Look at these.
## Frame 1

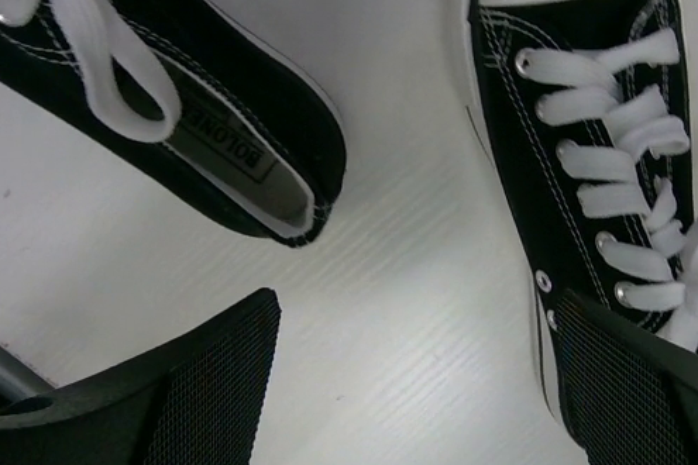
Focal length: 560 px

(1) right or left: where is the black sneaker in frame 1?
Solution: left
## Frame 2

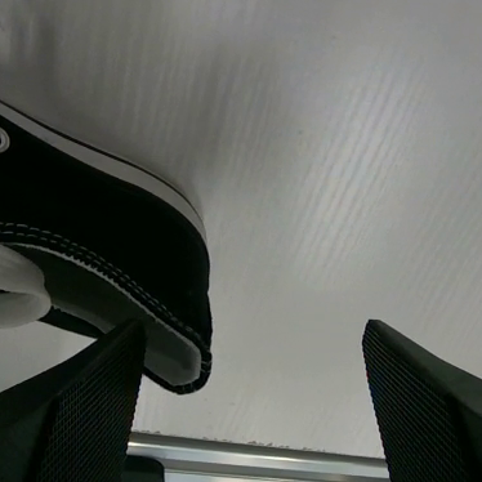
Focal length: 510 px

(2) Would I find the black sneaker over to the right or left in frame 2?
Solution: left
